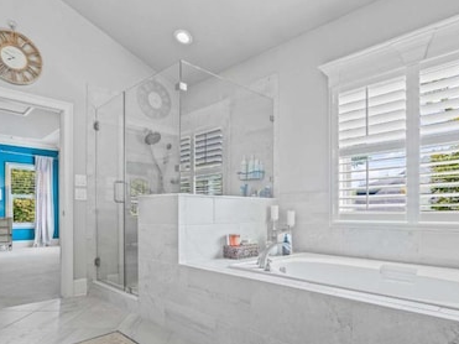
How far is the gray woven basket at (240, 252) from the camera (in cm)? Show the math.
Opposite edges: (222, 253), (258, 248)
Actual span ≈ 27.4 cm
Span in pixels = √((258 − 222)² + (253 − 248)²) = 36 px
Focal length ≈ 330 px
Depth = focal length × actual span / span in pixels = 330 × 27.4 / 36 = 251.2 cm
